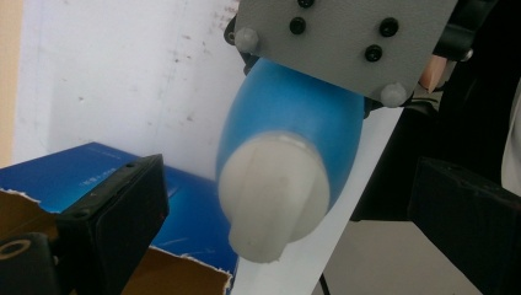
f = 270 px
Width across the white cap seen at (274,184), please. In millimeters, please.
about 31 mm
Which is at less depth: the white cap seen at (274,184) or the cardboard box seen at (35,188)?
the white cap
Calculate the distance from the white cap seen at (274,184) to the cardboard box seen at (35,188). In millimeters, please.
about 277 mm
